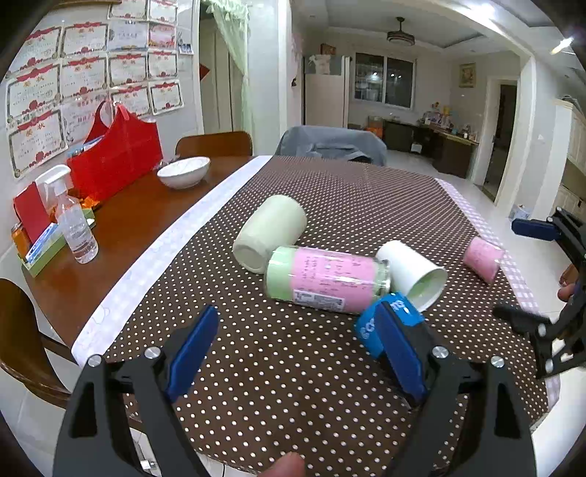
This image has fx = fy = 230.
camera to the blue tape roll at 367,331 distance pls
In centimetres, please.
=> 19.7 centimetres or so.
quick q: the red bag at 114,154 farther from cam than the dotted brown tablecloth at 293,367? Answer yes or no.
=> Yes.
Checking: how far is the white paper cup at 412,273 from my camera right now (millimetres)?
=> Around 231 millimetres.
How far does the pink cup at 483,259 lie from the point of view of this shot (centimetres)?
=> I'd estimate 27.5 centimetres.
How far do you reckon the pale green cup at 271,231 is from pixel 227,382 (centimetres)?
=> The distance is about 19.0 centimetres.
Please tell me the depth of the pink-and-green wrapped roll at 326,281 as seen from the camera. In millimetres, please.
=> Its depth is about 229 millimetres.
